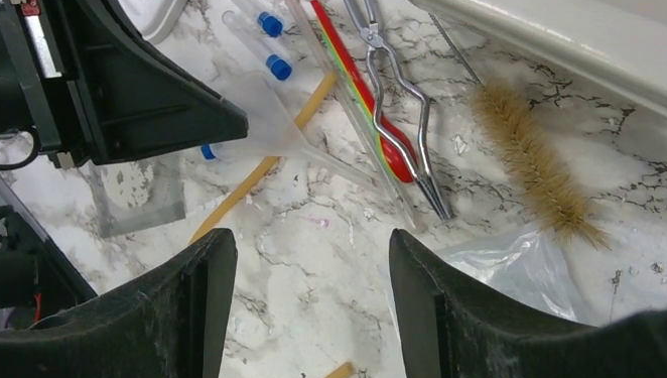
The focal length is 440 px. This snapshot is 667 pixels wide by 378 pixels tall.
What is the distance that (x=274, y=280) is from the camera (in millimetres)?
311

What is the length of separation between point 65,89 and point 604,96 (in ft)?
0.882

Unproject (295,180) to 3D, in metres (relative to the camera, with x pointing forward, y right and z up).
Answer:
(0.305, -0.027, 0.006)

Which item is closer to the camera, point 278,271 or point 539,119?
point 539,119

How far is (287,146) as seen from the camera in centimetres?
31.0

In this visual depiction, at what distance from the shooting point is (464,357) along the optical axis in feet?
0.219

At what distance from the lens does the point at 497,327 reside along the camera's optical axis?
2.58 inches

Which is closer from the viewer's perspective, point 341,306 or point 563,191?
point 563,191

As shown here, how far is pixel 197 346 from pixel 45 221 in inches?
19.33

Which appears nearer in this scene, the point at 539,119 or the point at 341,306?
the point at 539,119

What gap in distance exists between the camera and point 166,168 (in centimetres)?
38.1

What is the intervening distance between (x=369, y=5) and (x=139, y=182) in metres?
0.252

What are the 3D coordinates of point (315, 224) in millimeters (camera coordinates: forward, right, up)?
(294, -12, -24)

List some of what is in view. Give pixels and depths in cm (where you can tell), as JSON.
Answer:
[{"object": "clear bag", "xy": [521, 261]}, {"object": "funnel", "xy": [277, 122], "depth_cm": 31.7}]

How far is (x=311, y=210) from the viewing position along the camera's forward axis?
0.297m

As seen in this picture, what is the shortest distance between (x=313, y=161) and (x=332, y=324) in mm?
107

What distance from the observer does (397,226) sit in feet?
0.860

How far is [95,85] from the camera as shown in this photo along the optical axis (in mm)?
226
